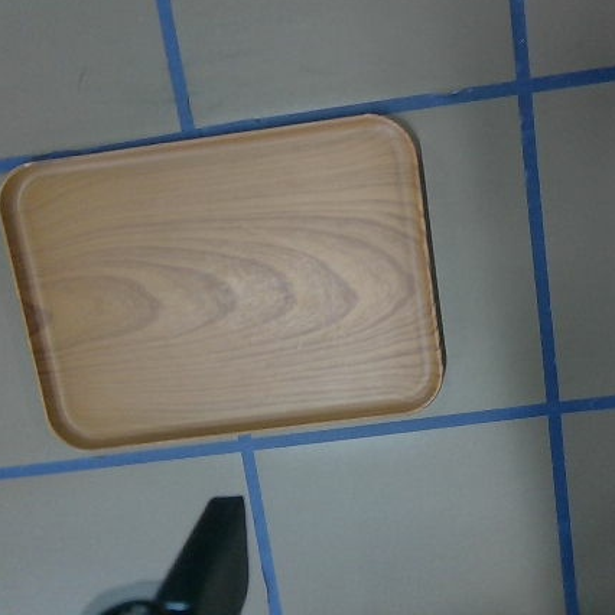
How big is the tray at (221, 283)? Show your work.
Real size ~ 31.1 cm
Edges: (24, 309), (429, 258)
Size in pixels = sqrt((429 - 24)**2 + (309 - 258)**2) = 408 px
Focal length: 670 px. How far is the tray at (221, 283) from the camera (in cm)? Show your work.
Distance = focal length * real size / size in pixels = 670 * 31.1 / 408 = 51.1 cm
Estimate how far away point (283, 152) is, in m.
0.484
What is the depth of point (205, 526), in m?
0.132
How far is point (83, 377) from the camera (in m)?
0.521
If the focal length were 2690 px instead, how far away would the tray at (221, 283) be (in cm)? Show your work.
Distance = focal length * real size / size in pixels = 2690 * 31.1 / 408 = 205.0 cm
